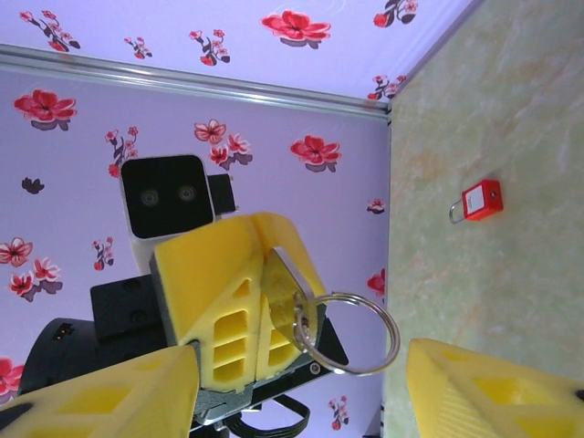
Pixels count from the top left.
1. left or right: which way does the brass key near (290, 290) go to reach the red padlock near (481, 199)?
Right.
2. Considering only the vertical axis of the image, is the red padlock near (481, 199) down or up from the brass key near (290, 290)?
Up.
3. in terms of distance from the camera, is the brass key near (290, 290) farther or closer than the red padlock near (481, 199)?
Closer.
